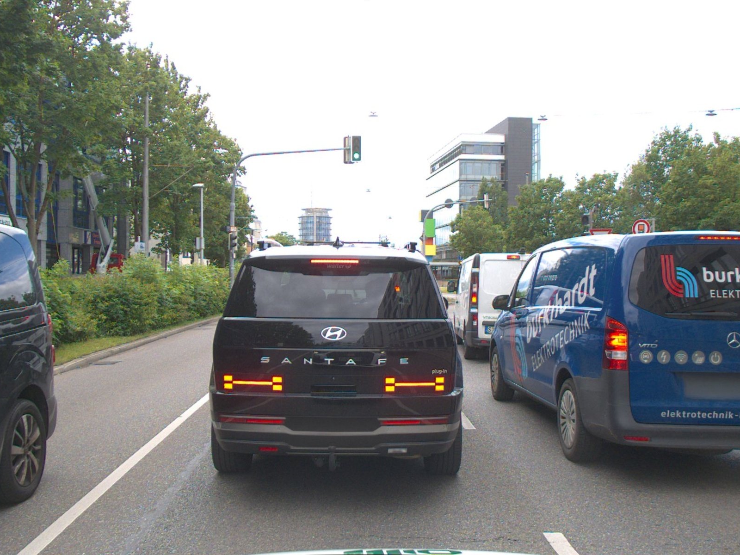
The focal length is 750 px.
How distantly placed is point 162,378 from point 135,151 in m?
33.8

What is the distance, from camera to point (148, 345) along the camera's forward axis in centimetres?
1722

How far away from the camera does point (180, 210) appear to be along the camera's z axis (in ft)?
164

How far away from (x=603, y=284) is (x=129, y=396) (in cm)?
643

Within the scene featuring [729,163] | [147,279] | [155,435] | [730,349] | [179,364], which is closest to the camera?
[730,349]

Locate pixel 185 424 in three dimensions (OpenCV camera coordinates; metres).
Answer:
(-1.90, 1.44, 7.65)

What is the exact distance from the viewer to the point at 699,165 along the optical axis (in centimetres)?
4635

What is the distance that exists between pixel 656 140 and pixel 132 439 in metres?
65.4

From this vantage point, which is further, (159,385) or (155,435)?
(159,385)

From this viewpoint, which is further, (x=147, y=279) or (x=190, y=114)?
(x=190, y=114)

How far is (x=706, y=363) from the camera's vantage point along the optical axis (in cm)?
544

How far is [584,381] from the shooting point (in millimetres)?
6121

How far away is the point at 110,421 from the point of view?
315 inches

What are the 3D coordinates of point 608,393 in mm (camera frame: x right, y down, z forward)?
(1774, 824, 5574)

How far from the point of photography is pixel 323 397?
192 inches

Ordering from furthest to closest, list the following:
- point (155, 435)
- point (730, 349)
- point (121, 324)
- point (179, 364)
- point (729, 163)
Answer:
point (729, 163), point (121, 324), point (179, 364), point (155, 435), point (730, 349)

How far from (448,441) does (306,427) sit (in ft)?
3.12

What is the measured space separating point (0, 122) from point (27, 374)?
23.8m

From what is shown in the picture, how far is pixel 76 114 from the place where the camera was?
2610 cm

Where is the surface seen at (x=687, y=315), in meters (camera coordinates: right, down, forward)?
(2.32, 0.26, 5.47)

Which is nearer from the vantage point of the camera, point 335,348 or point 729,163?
point 335,348

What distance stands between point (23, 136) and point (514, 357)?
2594 cm

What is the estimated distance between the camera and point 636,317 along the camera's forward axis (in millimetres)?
5470
